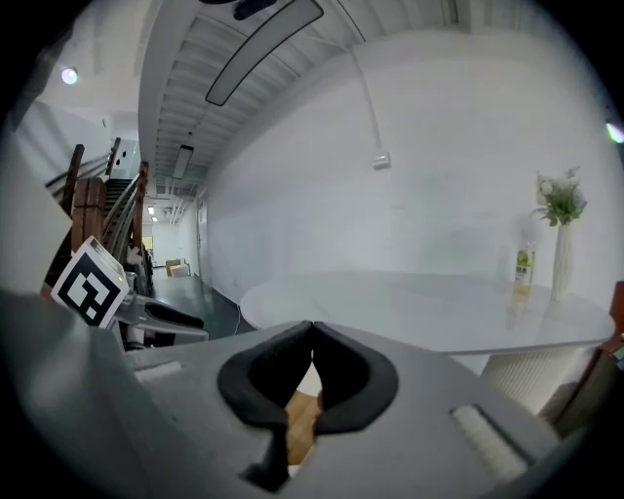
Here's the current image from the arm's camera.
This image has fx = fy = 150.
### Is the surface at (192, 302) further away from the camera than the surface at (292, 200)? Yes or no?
Yes

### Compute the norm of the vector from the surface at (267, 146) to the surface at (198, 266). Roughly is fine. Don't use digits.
Three hundred sixty-eight centimetres

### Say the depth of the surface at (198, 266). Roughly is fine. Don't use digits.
Three hundred thirty-five centimetres

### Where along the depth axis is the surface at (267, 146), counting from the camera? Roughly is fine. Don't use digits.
One hundred twenty-four centimetres

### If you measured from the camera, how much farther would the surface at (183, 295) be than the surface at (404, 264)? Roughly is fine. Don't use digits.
One hundred sixty-seven centimetres

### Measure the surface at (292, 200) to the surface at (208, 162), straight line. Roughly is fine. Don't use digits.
Two hundred eighty-four centimetres

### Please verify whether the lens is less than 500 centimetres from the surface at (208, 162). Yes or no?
Yes

